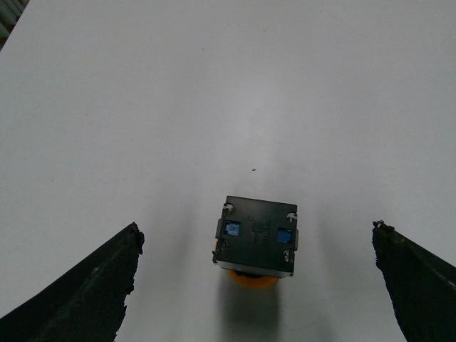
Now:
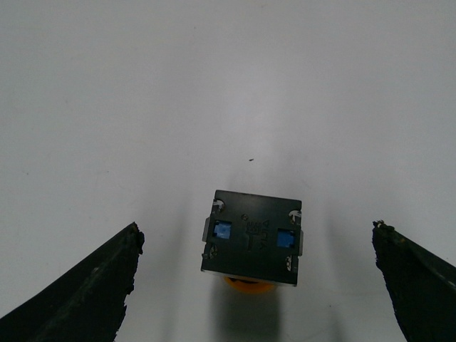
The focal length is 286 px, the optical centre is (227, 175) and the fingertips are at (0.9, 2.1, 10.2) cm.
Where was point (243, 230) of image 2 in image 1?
[249, 228]
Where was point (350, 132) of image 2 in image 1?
[343, 144]
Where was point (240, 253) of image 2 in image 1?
[247, 247]
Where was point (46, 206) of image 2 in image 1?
[69, 210]
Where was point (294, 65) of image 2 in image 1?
[293, 82]
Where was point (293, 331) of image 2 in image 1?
[291, 322]
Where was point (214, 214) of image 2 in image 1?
[225, 216]
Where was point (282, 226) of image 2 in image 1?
[281, 225]
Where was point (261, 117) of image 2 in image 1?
[263, 131]
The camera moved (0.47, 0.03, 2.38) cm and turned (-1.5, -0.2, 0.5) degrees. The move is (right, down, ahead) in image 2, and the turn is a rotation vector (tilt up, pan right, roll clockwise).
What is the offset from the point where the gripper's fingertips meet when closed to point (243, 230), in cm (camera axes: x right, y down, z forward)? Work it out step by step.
In image 1: (249, 228)
Lens distortion: small
With the camera's turn undone = (249, 228) rotated by (1.5, 0.2, -0.5) degrees = (250, 220)
Shift in y = 220 - 230 = -10 px
Pixels from centre = 220 - 175 = 45 px
Depth = (focal length * move down - pixels from centre * move ahead) / shift = (286 * 0.03 - 45 * 2.38) / (-10) = (8.58 - 107.1) / (-10) = -98.52 / (-10) = 9.9 cm
Right of the camera = (x - centre x) * depth / focal length = (243 - 227) * 9.9 / 286 = 0.6 cm
Down from the camera = (y - centre y) * depth / focal length = (230 - 175) * 9.9 / 286 = 1.9 cm
Offset = (right, down, depth) - fingertips = (0.6, 1.9, 9.9) - (0.9, 2.1, 10.2) = (-0.3, -0.2, -0.3) cm
Between the fingers? yes
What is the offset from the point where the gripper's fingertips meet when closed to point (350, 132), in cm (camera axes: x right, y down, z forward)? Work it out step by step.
In image 1: (343, 144)
Lens distortion: small
With the camera's turn undone = (343, 144) rotated by (1.5, 0.2, -0.5) degrees = (344, 135)
Shift in x = 344 - 350 = -6 px, too small to triangulate
Depth by eye: about 21.5 cm
Right of the camera: about 9.4 cm
Down from the camera: about -3.3 cm
Offset = (right, down, depth) - fingertips = (9.4, -3.3, 21.5) - (0.9, 2.1, 10.2) = (8.5, -5.4, 11.3) cm
Between the fingers? no
